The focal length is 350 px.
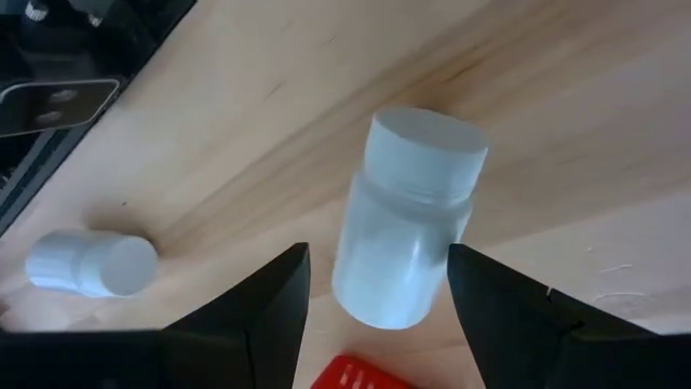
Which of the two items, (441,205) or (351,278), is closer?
(441,205)

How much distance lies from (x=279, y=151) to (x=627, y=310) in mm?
150

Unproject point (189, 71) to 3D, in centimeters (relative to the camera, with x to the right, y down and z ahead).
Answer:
(-7.1, -5.7, 15.6)

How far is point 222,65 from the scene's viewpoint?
148mm

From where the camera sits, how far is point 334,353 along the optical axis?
7.94 inches

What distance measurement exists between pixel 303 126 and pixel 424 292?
0.081 m

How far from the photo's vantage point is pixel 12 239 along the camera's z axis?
302 mm

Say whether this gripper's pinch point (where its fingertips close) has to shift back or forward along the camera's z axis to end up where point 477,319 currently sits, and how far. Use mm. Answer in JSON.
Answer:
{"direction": "back", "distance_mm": 23}

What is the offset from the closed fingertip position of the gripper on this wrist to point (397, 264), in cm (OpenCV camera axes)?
(0.5, 0.2, 0.0)

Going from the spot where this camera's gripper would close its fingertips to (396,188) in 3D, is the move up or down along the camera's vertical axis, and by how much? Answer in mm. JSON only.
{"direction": "up", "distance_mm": 22}

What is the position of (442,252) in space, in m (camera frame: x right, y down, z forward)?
(0.029, 0.017, 0.109)

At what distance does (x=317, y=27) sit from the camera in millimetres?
127

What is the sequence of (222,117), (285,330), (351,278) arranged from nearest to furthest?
1. (285,330)
2. (351,278)
3. (222,117)

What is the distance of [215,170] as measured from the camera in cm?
17.6

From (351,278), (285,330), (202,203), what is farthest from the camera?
(202,203)

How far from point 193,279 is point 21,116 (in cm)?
12.4

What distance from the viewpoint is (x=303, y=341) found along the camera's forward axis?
20.7cm

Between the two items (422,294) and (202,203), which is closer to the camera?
(422,294)

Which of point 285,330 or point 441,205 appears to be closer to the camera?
point 285,330

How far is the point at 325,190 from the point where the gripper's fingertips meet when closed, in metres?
0.055

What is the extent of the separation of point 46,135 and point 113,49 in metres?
0.112

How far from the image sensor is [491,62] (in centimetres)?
11.1

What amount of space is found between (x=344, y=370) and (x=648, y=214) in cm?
15.3

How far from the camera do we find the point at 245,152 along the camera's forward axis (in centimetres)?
16.3

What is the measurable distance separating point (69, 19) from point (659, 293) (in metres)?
0.235

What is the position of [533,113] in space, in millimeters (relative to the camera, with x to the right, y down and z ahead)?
(60, -27, 112)

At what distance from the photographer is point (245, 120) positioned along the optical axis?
156 mm
